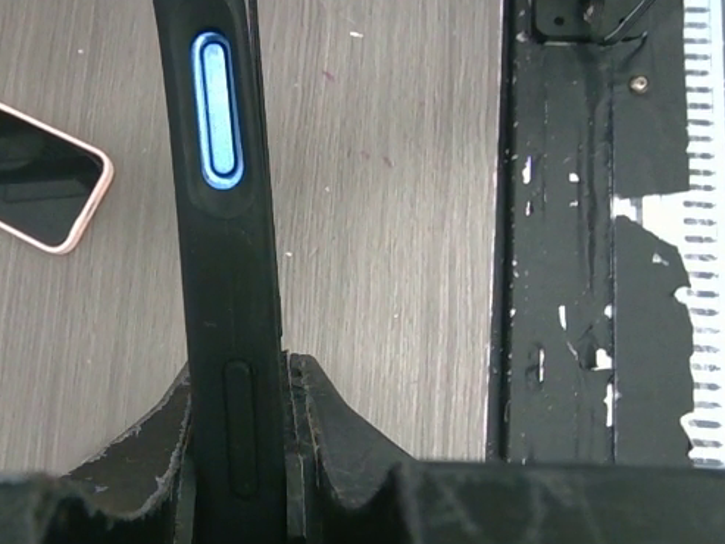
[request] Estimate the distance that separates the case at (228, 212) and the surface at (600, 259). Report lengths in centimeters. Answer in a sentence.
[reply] The straight-line distance between the case at (228, 212) and the surface at (600, 259) is 37.3 centimeters.
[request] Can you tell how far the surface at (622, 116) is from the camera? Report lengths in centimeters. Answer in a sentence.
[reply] The surface at (622, 116) is at a depth of 43.2 centimeters.
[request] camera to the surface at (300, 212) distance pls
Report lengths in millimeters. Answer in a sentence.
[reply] From the lens, the surface at (300, 212) is about 415 millimeters away.
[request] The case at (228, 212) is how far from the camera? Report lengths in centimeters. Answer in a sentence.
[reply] In camera coordinates, the case at (228, 212) has a depth of 7.9 centimeters.
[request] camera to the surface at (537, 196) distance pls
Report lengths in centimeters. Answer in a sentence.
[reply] The surface at (537, 196) sits 42.2 centimeters from the camera.
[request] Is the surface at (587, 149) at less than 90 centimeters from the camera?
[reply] Yes.
